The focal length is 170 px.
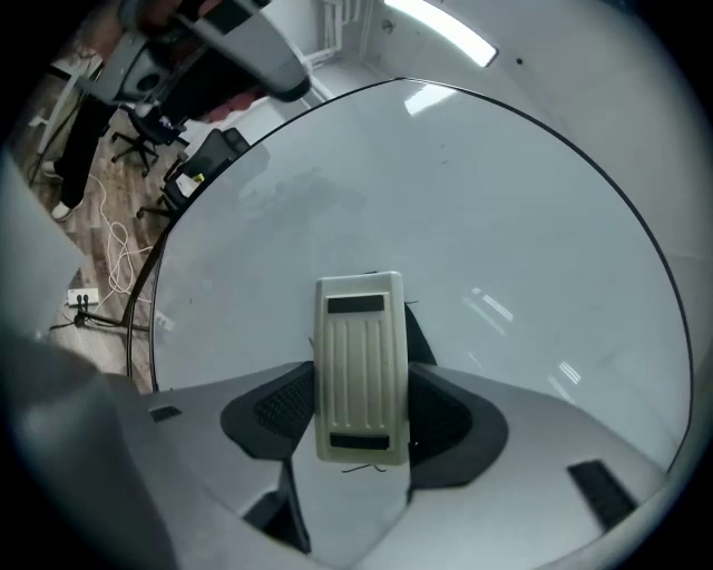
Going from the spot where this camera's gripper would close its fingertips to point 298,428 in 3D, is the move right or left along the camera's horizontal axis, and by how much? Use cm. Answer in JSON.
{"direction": "left", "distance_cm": 2.5}

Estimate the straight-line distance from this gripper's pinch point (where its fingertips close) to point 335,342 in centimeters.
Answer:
2.7

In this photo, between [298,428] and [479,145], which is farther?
[479,145]

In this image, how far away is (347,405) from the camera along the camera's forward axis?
3.06 inches

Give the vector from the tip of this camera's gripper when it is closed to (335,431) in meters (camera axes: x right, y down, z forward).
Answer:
(-0.006, 0.027, -0.032)

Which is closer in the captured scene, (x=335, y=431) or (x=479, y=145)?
(x=335, y=431)

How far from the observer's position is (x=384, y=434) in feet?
0.23

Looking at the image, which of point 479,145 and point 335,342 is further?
point 479,145

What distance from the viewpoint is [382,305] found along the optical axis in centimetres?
9.2

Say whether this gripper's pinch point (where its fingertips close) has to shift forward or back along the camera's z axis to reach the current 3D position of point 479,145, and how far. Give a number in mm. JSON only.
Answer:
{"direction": "forward", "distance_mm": 49}

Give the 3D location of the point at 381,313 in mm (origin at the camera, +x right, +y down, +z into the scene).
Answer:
(12, 16, 91)

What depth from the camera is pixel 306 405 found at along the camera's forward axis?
3.18 inches

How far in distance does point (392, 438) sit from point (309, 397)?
0.05 meters

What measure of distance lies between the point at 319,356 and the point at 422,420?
0.207 feet

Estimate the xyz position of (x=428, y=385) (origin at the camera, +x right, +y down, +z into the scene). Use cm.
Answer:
(3.2, 4.7, 6.8)

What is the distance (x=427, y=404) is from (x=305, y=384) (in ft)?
0.20

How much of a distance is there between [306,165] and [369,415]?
0.30 metres

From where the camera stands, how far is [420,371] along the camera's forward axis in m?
0.08

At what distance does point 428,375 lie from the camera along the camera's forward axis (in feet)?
0.24

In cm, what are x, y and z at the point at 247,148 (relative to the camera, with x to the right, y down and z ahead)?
(-30.6, -37.0, 33.6)

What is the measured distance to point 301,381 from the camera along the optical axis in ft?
0.25

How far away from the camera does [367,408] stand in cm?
7.6

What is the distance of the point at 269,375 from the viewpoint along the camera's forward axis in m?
0.07

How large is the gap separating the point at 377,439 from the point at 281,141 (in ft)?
1.59
